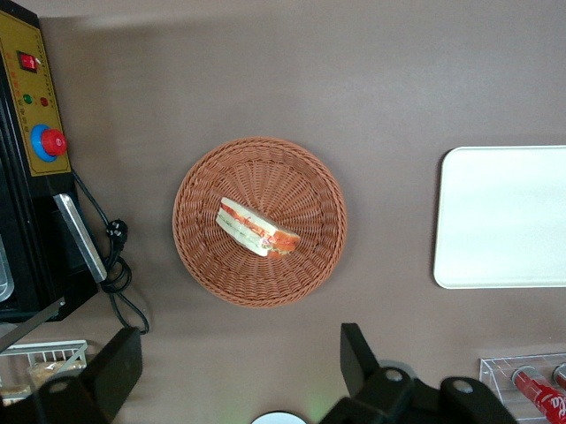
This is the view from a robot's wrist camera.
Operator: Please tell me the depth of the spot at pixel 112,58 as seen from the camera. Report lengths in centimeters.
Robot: 57.5 cm, roughly.
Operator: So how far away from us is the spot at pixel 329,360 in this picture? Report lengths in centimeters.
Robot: I'd estimate 69.1 cm.
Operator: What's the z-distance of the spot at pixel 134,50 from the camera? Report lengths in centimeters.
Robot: Depth: 57.2 cm.
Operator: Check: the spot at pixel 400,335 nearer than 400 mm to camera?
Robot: No.
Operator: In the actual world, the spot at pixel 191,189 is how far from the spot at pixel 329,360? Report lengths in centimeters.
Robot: It comes to 43.4 cm.
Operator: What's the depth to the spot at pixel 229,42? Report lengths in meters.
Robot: 0.569 m or so.
